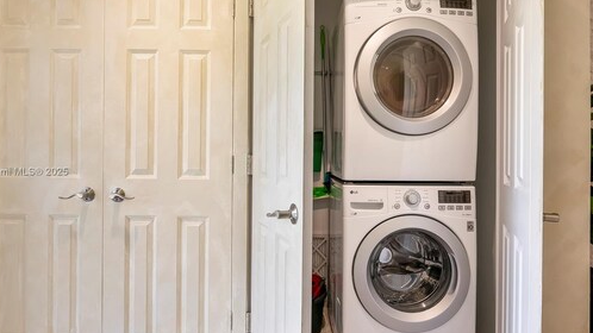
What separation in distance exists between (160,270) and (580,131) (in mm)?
2126

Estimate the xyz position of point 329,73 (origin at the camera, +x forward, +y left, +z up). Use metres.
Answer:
(2.34, -0.22, 0.62)

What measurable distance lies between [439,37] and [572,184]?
936mm

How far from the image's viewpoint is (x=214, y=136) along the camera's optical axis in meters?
1.74

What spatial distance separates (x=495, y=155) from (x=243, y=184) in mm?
1224

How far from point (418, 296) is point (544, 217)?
741 millimetres

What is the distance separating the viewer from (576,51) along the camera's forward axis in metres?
1.66

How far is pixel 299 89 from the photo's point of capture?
3.85 ft

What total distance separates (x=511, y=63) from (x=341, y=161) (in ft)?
2.79

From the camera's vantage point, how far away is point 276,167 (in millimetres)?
1395

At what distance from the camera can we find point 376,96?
169 cm

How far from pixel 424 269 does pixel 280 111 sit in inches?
43.2

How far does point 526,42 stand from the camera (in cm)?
127

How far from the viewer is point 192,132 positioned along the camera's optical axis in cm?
175

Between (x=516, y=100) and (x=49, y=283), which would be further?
(x=49, y=283)

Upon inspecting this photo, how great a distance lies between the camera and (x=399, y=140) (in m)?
1.70

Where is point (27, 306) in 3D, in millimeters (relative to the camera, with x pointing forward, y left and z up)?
(1711, 1321, -689)

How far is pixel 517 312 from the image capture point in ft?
4.46

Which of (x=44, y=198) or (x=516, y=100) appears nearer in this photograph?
(x=516, y=100)

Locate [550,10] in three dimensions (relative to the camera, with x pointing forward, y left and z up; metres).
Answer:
(1.68, -1.21, 0.75)
